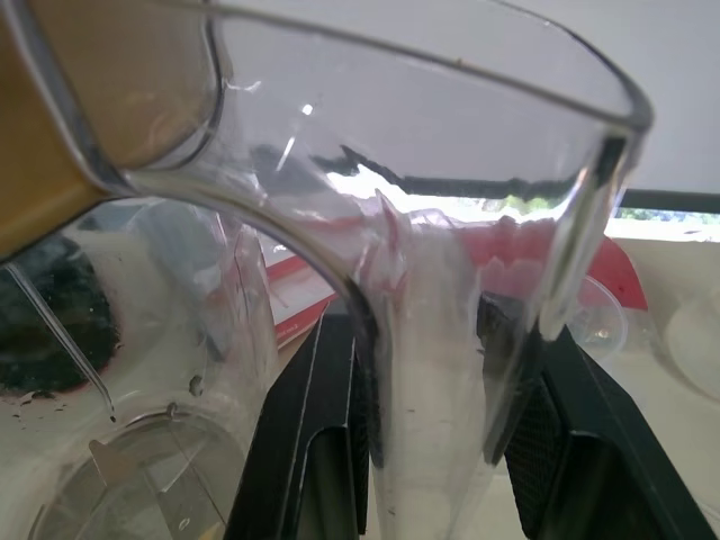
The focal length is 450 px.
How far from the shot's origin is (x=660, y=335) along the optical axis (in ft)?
1.08

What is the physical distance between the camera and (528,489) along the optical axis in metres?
0.07

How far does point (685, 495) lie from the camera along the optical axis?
5.9 cm

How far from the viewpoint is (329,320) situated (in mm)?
73

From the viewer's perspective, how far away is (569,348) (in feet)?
0.23

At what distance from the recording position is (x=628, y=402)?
68mm

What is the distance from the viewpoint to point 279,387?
0.212ft

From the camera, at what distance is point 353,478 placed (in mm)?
64
